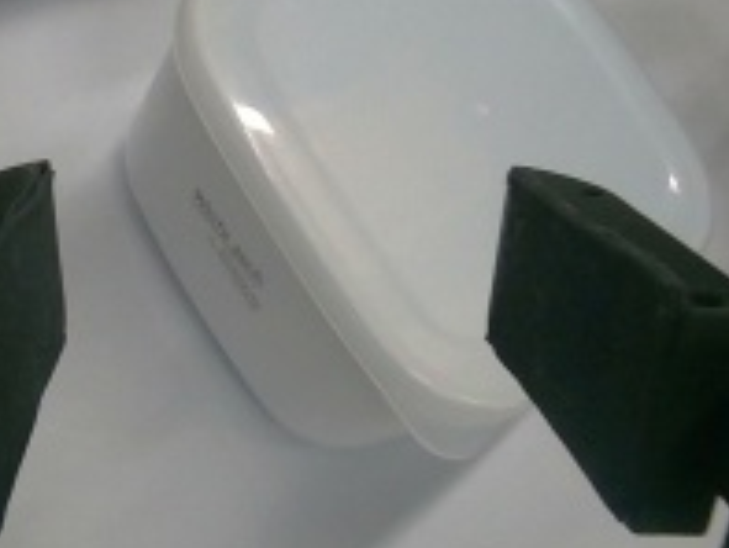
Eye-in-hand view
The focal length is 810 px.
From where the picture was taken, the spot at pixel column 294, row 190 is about 15 cm away.
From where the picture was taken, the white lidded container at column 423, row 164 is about 17 cm away.
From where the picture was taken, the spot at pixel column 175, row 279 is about 20 cm away.
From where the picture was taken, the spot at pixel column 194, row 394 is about 19 cm away.
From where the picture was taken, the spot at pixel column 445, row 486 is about 22 cm away.
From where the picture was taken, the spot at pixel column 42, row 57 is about 20 cm away.
